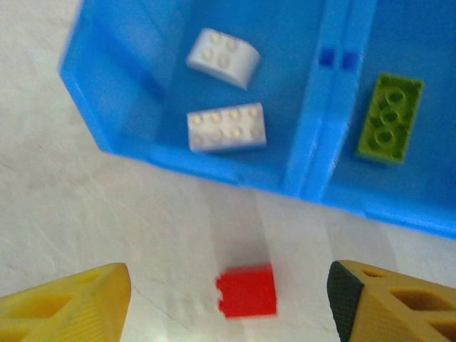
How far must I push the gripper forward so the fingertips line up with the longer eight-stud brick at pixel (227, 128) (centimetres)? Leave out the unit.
15.6

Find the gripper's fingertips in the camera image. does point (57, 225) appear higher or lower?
Higher

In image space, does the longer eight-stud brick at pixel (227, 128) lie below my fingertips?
No

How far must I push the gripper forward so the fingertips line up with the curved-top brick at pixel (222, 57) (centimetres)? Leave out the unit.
19.2

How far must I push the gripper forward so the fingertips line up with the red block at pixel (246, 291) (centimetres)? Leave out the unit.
7.6

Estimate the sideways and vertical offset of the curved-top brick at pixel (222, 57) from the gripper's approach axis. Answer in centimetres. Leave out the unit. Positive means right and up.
(-0.4, 5.5)

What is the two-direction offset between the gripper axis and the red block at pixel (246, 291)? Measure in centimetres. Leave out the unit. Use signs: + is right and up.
(1.4, -9.5)

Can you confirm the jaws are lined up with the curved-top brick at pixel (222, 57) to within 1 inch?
No

